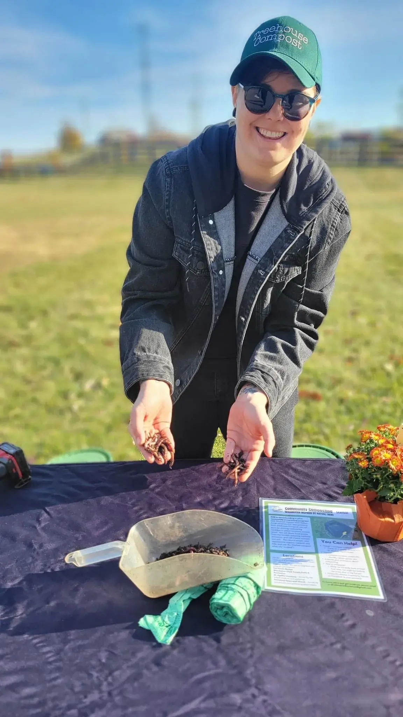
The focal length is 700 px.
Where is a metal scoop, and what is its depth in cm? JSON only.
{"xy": [179, 564], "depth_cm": 120.7}
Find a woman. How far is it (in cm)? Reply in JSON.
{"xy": [235, 264], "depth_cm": 164.2}
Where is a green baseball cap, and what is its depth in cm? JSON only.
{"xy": [284, 49], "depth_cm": 137.3}
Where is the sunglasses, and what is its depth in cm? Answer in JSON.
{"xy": [267, 100], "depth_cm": 141.7}
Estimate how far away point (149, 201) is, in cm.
159.7
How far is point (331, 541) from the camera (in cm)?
134.3
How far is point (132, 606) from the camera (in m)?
1.214
